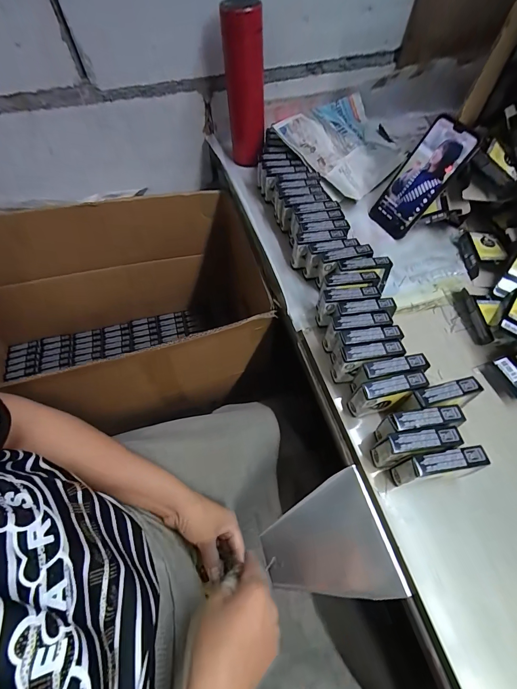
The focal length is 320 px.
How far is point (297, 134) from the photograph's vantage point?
0.573 m

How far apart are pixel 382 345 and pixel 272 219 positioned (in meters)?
0.321

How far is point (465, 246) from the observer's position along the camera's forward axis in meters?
0.526

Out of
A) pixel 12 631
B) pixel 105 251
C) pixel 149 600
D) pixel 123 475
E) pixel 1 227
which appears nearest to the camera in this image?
pixel 12 631

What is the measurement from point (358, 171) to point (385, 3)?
1.273ft

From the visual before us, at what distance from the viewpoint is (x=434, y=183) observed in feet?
1.626

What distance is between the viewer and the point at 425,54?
2.277ft

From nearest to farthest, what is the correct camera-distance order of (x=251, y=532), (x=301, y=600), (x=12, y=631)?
(x=12, y=631)
(x=301, y=600)
(x=251, y=532)

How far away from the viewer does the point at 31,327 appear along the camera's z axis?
783 mm

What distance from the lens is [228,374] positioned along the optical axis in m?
0.585

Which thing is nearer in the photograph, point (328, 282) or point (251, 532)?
point (328, 282)

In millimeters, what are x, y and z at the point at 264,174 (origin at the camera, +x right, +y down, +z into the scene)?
(11, -298, 561)

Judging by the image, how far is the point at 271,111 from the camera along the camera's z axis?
0.675 metres

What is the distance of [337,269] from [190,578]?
429 mm

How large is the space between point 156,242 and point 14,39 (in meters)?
0.347

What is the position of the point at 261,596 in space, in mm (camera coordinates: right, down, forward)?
(2, 232, 294)

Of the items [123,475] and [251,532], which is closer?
[123,475]

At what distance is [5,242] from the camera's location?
0.605 metres

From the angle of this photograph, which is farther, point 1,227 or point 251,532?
point 1,227

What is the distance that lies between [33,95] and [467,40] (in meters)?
0.857

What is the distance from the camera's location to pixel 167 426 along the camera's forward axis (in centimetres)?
50.7

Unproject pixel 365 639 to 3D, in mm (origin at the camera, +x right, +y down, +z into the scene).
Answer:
(127, 350, 380)

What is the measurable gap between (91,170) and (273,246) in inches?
16.72
